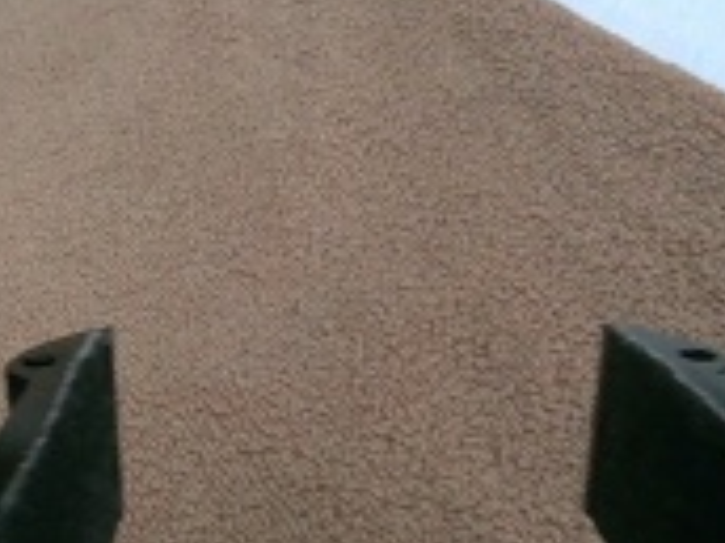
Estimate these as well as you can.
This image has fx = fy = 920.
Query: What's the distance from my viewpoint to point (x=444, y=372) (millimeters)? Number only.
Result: 166
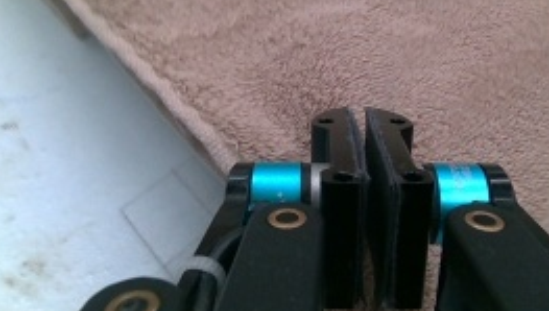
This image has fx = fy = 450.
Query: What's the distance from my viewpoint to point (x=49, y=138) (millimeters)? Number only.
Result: 159
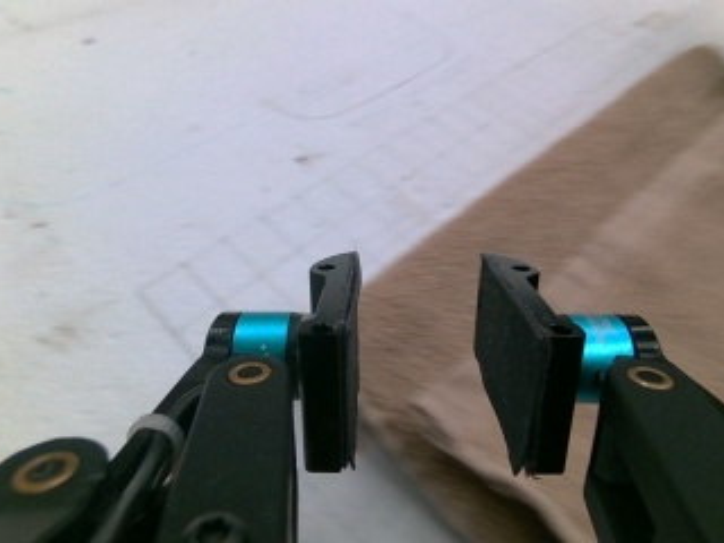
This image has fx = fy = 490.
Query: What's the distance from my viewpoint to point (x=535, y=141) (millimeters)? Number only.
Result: 276
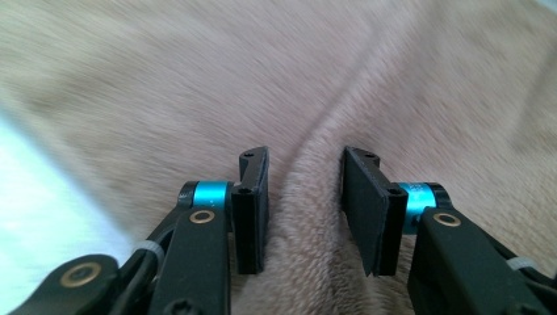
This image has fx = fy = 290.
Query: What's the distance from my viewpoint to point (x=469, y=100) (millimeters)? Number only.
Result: 177
